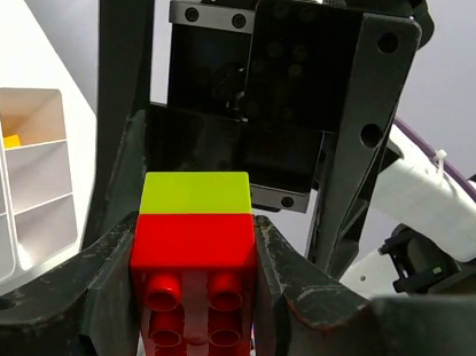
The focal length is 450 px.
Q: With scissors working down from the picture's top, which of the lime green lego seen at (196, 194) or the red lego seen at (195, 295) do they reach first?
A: The lime green lego.
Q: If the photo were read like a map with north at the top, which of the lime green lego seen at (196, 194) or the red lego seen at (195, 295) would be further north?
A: The lime green lego.
